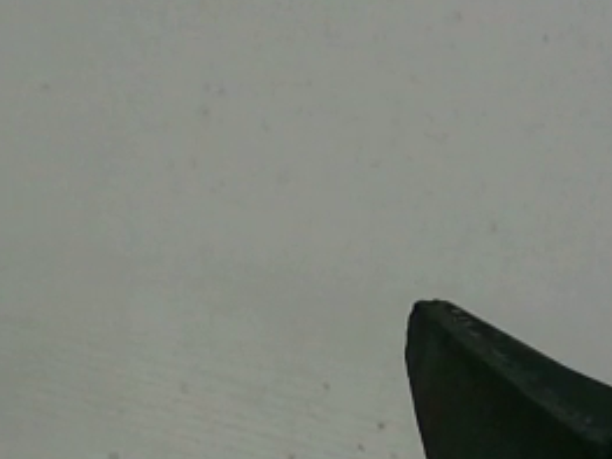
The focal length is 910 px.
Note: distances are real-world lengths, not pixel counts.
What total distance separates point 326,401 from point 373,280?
0.229ft

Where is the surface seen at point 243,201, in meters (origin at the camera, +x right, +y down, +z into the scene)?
(-0.033, -0.014, 0.471)

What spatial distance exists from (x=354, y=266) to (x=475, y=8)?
19.1cm

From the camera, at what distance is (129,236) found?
442 millimetres

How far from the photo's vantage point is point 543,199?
538 mm

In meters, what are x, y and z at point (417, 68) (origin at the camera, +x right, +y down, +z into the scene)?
(0.063, -0.092, 0.537)

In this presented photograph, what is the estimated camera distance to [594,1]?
0.603 m

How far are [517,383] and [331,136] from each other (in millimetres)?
398

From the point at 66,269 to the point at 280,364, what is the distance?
114mm

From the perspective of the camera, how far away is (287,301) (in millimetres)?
462

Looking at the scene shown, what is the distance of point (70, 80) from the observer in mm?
457

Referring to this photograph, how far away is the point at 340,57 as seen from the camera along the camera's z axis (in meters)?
0.521

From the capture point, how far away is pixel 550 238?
0.531m

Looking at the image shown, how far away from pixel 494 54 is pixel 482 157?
0.228 feet

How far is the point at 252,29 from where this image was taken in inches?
19.93

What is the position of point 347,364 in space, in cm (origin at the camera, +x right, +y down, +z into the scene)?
(2.0, 6.7, 46.3)

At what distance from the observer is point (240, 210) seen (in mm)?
469
